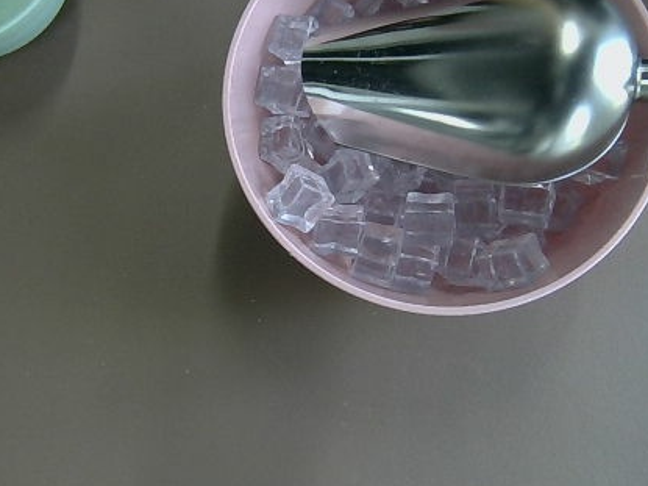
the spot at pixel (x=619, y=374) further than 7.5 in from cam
Yes.
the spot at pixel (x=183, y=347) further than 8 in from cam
Yes.
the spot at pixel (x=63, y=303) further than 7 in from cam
Yes.
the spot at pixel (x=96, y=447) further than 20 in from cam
No.
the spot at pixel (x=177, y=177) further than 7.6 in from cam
Yes.
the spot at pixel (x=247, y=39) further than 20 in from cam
No.
